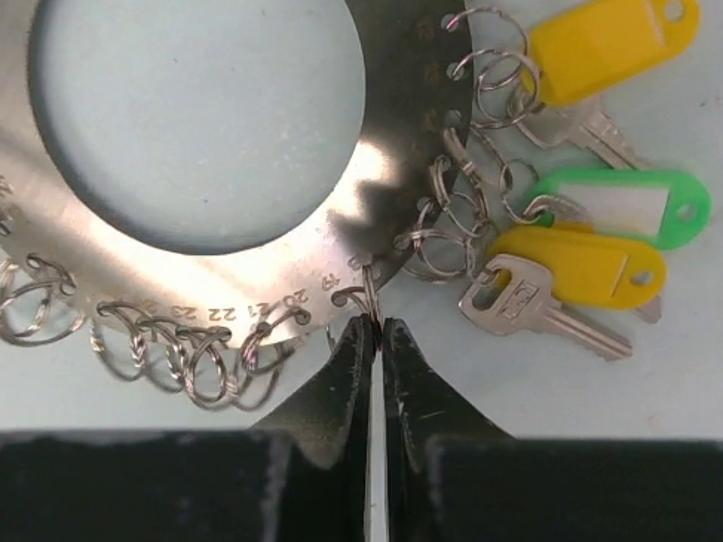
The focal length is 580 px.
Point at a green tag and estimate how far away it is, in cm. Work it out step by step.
Pixel: (659, 208)
Endpoints: (618, 235), (621, 170)
Size in pixels = sqrt((621 - 618)^2 + (235 - 170)^2) = 65 px
Real size: about 1.8 cm
Distance = focal length * real size / size in pixels = 580 * 1.8 / 65 = 16.1 cm
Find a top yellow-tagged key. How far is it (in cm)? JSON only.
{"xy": [639, 24], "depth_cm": 14.9}
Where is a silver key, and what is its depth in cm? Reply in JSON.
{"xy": [527, 305], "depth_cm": 16.7}
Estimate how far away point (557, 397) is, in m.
0.178
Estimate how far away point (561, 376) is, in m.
0.176
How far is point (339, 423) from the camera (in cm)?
8.2
